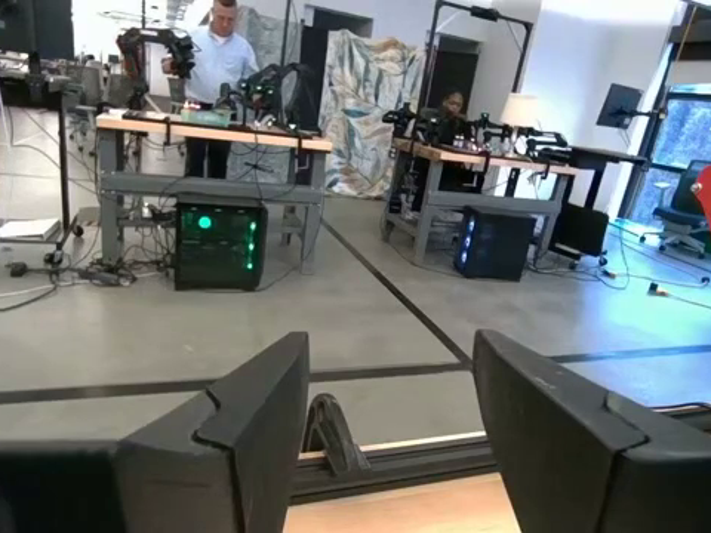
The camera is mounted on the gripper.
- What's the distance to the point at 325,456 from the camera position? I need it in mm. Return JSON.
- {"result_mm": 325}
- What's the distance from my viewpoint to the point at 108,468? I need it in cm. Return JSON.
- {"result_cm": 3.5}
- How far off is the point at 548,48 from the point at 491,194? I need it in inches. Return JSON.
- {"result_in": 70.2}
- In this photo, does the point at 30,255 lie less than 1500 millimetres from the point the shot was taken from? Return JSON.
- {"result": false}
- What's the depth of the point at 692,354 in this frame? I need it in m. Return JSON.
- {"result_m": 2.660}
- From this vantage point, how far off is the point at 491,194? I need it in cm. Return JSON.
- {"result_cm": 327.9}
